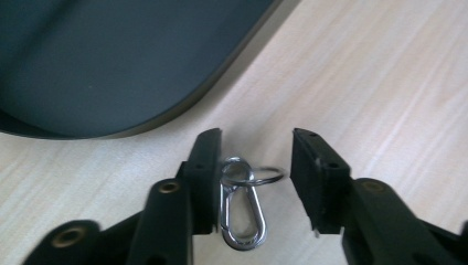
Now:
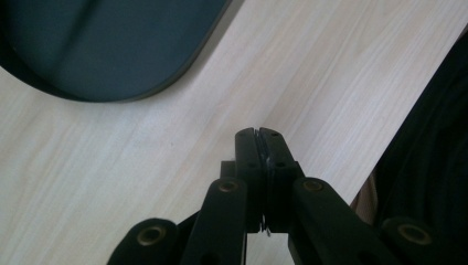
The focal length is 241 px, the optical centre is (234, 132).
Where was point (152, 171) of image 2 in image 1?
hidden
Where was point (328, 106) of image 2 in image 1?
[396, 173]
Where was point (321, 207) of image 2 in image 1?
on the gripper
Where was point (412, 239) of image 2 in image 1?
on the gripper
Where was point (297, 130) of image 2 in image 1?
hidden
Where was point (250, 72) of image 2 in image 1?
[288, 113]
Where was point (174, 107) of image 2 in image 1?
[173, 153]
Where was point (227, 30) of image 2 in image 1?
[262, 51]
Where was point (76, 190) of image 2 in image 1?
out of view
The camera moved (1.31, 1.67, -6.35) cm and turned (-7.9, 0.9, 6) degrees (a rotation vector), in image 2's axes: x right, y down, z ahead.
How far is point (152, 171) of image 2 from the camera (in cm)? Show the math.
Match in image 1: hidden, so can't triangulate
Depth by eye ≈ 19.3 cm
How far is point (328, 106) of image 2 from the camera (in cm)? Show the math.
Match in image 1: (396, 173)
Lens distortion: small
With the camera's turn undone = (396, 173) rotated by (7.9, -0.9, -6) degrees = (391, 123)
Shift in x = 391 - 328 = 63 px
Pixels from centre = 391 - 234 = 157 px
Depth = (focal length · move right - pixels from centre · move ahead) / shift = (241 · 1.31 - 157 · (-6.35)) / 63 = (315.71 - (-996.95)) / 63 = 1312.66 / 63 = 20.8 cm
